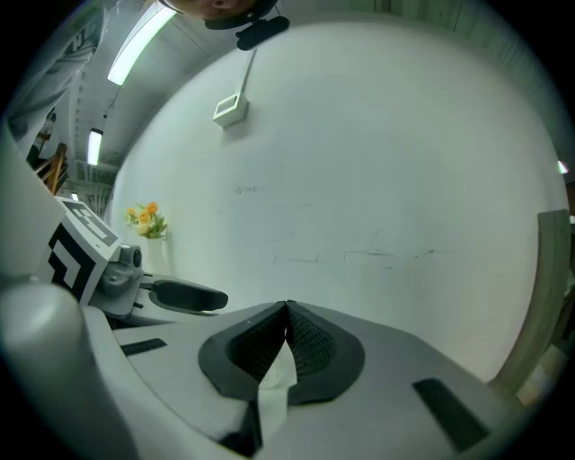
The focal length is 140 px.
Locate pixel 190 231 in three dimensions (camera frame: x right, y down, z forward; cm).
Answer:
(-28.9, 0.5, 35.5)

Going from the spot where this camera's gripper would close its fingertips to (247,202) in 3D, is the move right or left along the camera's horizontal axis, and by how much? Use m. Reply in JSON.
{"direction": "left", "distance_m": 0.082}

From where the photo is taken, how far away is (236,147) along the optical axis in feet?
1.022

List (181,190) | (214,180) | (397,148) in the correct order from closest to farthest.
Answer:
(397,148), (214,180), (181,190)

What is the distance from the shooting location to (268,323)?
8.0cm

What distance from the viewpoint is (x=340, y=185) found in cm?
22.9

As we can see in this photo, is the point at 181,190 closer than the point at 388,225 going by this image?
No

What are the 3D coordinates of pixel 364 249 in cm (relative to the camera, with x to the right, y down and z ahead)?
(13.0, 3.3, 21.3)

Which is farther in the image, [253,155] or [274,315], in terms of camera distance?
[253,155]

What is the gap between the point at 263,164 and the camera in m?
0.282

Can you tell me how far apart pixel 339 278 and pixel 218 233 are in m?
0.286

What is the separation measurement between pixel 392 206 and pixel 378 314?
0.635 ft

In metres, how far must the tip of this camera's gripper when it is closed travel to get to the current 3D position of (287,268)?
0.148

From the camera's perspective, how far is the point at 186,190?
378 millimetres

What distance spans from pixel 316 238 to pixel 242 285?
0.194 metres

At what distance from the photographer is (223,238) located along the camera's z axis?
30.8 centimetres

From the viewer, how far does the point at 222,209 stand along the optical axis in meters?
0.313

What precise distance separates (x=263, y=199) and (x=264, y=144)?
136 mm

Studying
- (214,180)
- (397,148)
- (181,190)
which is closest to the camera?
(397,148)

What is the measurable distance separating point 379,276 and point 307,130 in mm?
319

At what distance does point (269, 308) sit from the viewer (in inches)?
3.76

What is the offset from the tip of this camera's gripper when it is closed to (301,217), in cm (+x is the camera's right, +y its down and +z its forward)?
(3.2, -7.5, 14.3)

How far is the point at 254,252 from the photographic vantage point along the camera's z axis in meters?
0.277

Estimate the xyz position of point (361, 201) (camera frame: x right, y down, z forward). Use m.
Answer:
(0.128, -0.049, 0.217)

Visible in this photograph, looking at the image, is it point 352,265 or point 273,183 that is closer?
point 352,265

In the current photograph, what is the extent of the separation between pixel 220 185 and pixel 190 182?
0.158 metres

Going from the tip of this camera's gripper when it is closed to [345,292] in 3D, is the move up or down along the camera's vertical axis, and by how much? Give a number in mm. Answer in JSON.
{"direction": "down", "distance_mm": 58}
